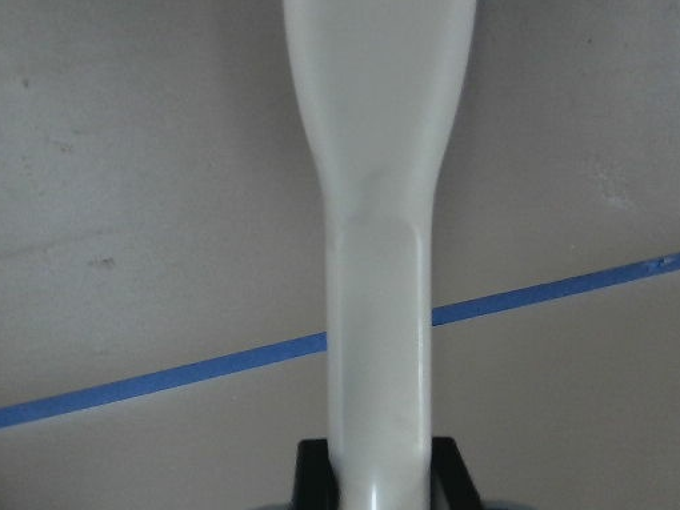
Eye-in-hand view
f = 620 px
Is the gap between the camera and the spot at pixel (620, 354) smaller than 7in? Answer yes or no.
No
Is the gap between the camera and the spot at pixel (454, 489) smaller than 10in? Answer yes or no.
Yes
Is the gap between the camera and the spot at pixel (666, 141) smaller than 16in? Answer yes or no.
Yes
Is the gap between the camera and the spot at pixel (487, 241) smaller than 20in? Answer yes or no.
Yes
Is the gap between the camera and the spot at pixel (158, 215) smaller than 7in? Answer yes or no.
No
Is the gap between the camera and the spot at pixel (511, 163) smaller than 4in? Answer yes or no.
No
